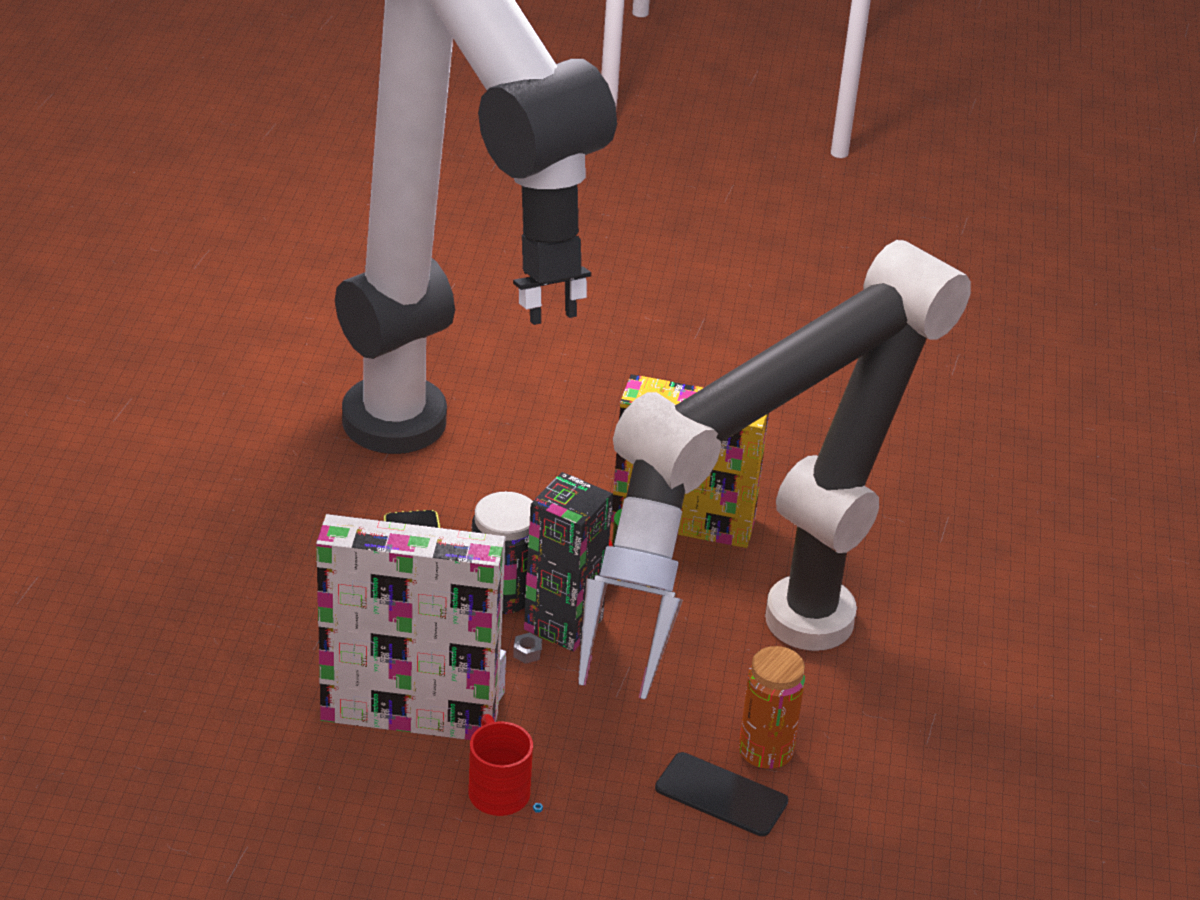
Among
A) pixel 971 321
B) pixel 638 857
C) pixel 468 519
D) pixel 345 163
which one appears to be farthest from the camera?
pixel 345 163

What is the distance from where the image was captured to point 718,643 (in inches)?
112.42

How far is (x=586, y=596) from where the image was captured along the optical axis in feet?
8.611

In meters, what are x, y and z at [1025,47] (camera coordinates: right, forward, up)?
(0.742, 4.076, 0.702)

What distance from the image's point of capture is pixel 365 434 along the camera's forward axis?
3.089 metres

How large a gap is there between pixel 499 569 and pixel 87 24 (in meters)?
1.806

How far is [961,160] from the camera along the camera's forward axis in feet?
12.368

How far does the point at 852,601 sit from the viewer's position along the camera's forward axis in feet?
9.438

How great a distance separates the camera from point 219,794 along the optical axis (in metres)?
2.617

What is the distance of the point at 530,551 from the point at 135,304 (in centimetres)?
87.1

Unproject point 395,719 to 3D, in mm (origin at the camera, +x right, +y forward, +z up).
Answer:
(-236, 2698, -311)

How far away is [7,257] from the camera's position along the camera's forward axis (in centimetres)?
340.5

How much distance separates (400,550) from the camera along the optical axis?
254.1cm

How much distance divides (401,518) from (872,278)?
711mm

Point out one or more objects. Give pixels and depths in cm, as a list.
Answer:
- mug [500,767]: 256.8 cm
- box [408,626]: 260.3 cm

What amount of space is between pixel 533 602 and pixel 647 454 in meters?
0.302

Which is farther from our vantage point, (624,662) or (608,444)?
(608,444)

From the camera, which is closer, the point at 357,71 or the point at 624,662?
the point at 624,662
